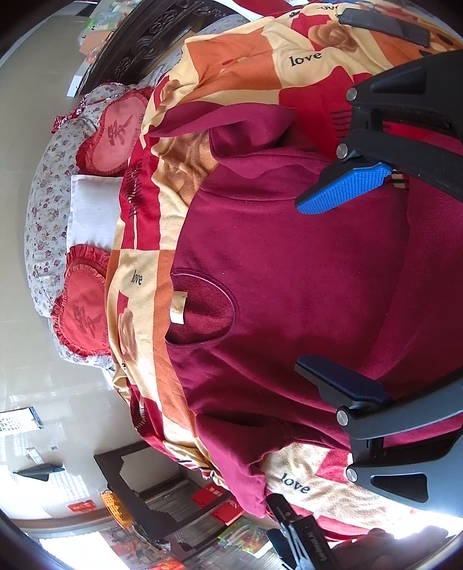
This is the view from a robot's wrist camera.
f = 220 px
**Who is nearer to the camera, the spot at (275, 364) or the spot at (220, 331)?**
The spot at (275, 364)

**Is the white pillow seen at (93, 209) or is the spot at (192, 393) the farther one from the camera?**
The white pillow seen at (93, 209)

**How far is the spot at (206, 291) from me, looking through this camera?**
11.0 inches

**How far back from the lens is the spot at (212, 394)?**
11.0 inches

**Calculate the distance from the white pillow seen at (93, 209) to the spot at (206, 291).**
24.2 inches

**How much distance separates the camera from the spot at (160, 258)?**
12.9 inches

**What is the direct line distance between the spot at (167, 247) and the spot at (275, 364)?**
8.7 inches

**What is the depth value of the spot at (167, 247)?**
12.2 inches

